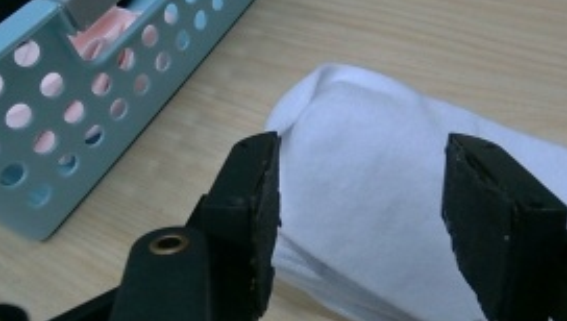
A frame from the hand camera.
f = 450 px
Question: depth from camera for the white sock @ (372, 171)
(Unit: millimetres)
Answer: about 150 mm

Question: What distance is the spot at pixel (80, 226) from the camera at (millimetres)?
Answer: about 194 mm

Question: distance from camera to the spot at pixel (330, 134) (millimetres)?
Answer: about 155 mm

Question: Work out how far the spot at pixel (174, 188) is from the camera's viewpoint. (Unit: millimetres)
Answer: about 197 mm

